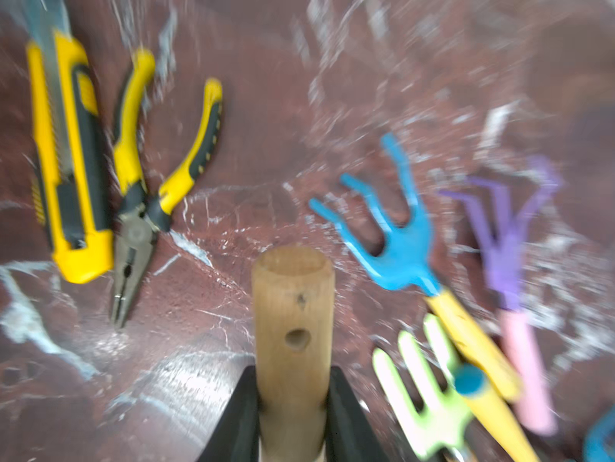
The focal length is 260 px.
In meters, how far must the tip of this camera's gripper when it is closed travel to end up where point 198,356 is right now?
0.120

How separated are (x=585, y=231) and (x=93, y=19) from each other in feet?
1.410

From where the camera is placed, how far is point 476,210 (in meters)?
0.227

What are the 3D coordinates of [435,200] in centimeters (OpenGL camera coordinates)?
(10.5, 2.4, -22.1)

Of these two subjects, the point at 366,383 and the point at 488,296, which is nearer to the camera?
the point at 366,383

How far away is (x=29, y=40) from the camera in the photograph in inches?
5.84

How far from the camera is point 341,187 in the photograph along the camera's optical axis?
0.661 ft

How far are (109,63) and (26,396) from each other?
0.211 meters

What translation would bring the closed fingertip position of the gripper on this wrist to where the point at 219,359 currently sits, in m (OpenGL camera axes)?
(-0.059, -0.039, -0.092)

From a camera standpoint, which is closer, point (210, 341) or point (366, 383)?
point (210, 341)

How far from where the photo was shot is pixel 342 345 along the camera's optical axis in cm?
21.0

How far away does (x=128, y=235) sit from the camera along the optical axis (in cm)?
15.7

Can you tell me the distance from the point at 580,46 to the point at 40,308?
472 millimetres

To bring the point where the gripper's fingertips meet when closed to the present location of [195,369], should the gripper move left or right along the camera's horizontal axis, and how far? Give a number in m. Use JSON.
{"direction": "left", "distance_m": 0.076}

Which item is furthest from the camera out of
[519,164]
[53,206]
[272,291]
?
[519,164]

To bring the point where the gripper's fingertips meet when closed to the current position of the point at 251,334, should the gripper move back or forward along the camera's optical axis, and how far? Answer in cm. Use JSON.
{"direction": "forward", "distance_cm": 9.6}

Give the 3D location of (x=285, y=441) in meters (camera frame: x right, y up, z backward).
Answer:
(-0.007, -0.056, -0.074)

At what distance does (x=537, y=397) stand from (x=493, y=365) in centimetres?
5.7

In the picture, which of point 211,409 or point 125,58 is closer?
point 125,58

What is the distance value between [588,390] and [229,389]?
1.139 ft

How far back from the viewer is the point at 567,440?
27.1 cm

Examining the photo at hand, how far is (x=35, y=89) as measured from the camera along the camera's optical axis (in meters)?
0.138

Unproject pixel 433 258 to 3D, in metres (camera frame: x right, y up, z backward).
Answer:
(0.105, -0.022, -0.224)

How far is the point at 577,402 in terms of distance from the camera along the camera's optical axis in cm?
27.1

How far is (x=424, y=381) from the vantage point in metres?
0.223

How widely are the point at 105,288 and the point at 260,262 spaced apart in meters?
0.163

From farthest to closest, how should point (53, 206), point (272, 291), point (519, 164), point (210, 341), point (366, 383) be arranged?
point (519, 164) → point (366, 383) → point (210, 341) → point (53, 206) → point (272, 291)
